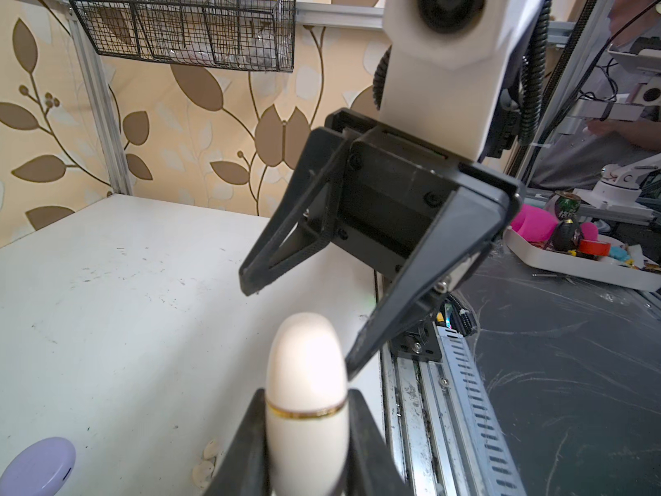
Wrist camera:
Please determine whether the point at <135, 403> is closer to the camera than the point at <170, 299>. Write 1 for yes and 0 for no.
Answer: 1
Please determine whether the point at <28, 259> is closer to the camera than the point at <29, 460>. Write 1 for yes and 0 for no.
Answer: 0
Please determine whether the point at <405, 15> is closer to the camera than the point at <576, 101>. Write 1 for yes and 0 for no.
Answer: 1
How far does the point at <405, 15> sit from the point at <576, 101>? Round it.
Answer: 69 centimetres.
